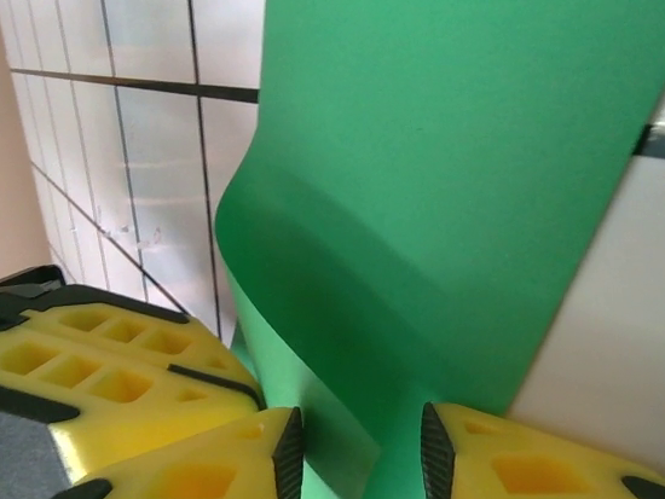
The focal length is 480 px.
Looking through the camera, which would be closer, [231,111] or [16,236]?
[231,111]

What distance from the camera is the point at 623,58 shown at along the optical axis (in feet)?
0.193

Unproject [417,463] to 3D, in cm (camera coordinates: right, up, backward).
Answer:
(1.8, -4.5, -9.8)

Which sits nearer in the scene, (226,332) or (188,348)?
(188,348)

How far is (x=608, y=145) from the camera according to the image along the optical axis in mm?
63

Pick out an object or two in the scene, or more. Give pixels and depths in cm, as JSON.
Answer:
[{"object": "curved paper", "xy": [450, 140], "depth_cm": 8.3}]

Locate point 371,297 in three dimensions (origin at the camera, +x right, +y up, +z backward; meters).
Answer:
(0.009, -0.011, -0.110)

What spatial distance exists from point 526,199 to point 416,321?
3.7cm

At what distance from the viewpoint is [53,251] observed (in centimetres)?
59.0

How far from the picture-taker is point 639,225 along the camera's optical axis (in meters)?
0.062

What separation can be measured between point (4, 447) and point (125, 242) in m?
0.211

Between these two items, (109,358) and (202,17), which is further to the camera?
(202,17)

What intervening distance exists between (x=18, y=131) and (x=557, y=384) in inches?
26.12

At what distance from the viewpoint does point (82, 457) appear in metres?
0.090

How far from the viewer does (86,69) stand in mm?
276

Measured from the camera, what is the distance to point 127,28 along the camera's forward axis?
205mm

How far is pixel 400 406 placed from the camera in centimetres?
10.1
